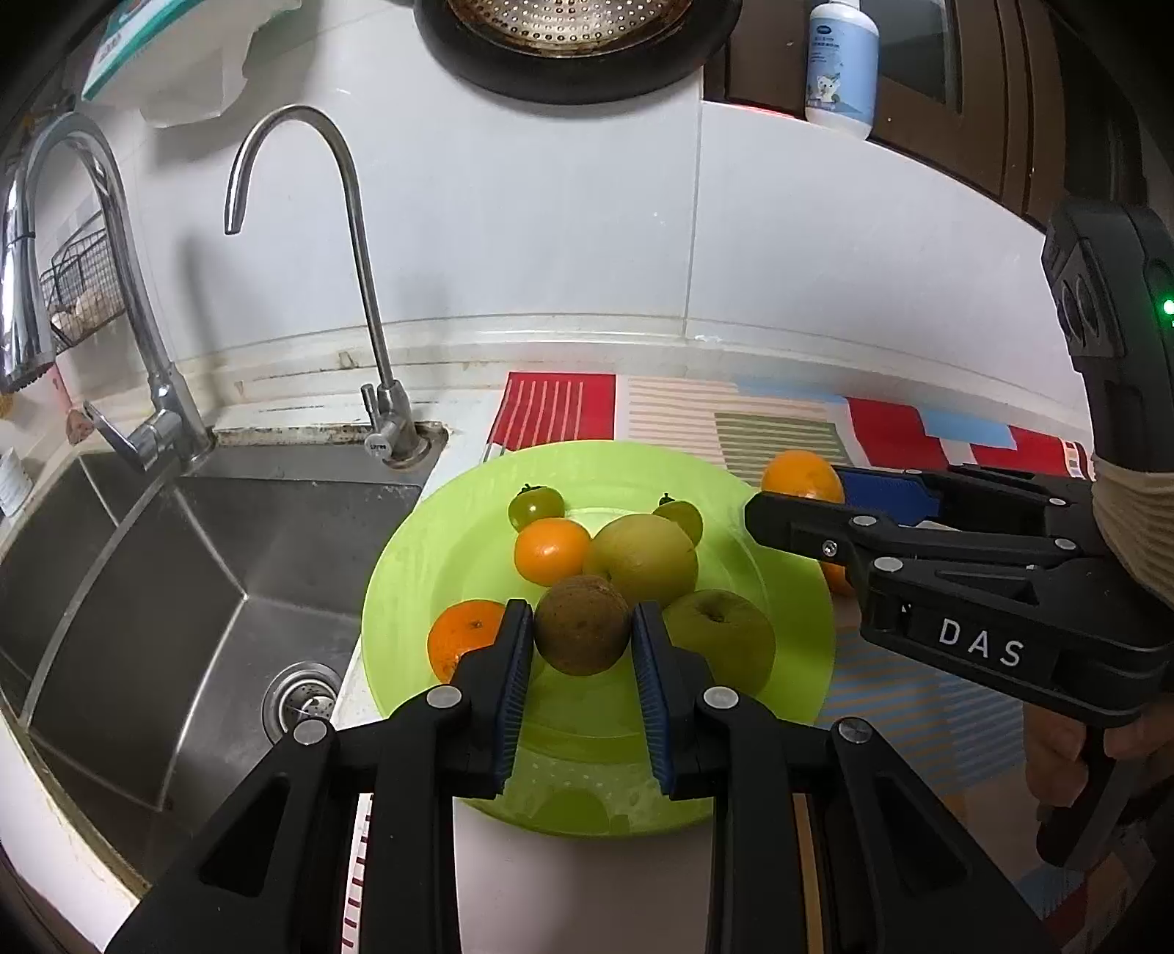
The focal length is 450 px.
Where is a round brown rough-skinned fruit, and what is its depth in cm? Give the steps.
Location: (580, 617)
Opposite edges: (581, 575), (581, 675)
Apparent span = 675 - 575 = 100 px
Actual span ≈ 2.7 cm
Distance from the camera = focal length × actual span / apparent span = 450 × 2.7 / 100 = 12.2 cm
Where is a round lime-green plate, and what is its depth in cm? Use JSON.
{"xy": [580, 770], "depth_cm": 14.5}
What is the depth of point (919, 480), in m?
0.132
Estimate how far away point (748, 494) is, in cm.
24.4
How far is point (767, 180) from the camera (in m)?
0.256
